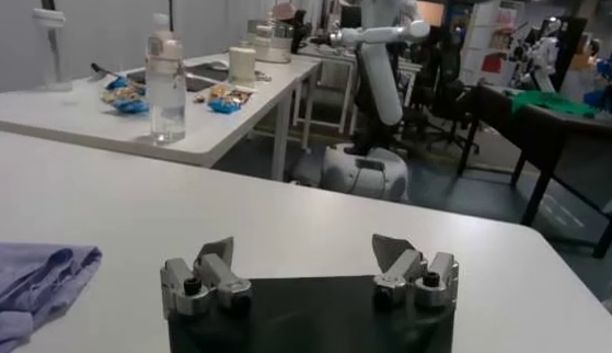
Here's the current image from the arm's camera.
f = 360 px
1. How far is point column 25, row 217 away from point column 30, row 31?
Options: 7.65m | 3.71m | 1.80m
1.80m
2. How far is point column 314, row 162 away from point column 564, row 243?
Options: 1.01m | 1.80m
1.80m
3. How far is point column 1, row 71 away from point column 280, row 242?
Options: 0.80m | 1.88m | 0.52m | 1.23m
1.88m
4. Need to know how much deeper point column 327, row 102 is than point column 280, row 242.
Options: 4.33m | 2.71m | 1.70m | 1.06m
4.33m
